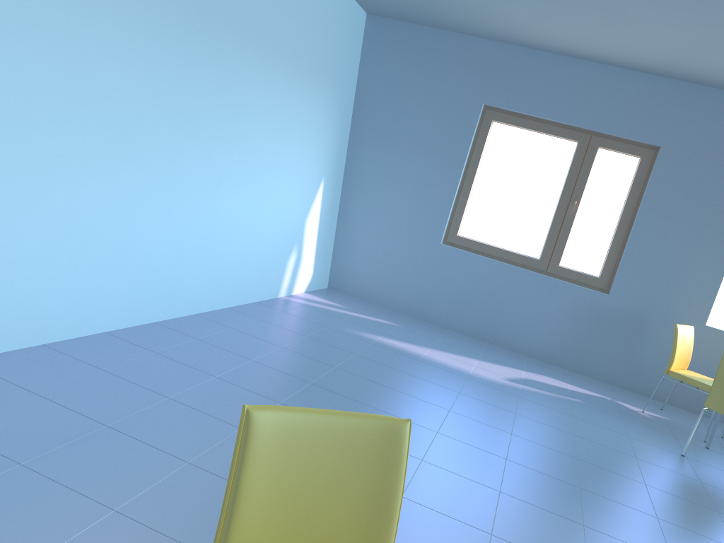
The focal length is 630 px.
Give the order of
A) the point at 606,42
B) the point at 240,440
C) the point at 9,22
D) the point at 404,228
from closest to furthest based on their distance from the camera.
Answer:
1. the point at 240,440
2. the point at 9,22
3. the point at 606,42
4. the point at 404,228

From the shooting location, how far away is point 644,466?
349cm

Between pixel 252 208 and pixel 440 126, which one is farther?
pixel 440 126

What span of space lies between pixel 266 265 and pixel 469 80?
2.42m

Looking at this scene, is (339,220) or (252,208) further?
(339,220)

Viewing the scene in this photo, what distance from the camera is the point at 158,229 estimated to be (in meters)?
3.34

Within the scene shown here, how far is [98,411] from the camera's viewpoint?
2.39 metres

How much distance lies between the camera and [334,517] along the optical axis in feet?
3.81

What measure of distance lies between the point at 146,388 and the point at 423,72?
12.8 ft

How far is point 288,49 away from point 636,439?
3428mm

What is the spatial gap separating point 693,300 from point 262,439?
4860mm

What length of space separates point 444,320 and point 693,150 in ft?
8.02

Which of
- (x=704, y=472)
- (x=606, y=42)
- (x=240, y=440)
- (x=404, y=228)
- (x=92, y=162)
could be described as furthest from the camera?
(x=404, y=228)

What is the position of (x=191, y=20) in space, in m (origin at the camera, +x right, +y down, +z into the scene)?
(-0.87, -1.27, 3.18)

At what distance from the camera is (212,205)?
3.74m

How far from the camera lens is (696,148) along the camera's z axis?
16.2 feet

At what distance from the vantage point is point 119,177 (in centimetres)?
296

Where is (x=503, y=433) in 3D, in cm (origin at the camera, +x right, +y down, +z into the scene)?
(76, 87, 339)

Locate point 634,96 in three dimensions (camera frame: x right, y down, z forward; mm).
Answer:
(2197, -1410, 5054)

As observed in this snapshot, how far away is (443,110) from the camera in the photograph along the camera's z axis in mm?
5504

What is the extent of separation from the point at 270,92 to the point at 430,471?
267 centimetres

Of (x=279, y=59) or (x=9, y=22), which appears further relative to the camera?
(x=279, y=59)

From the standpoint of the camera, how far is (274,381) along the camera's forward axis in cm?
319
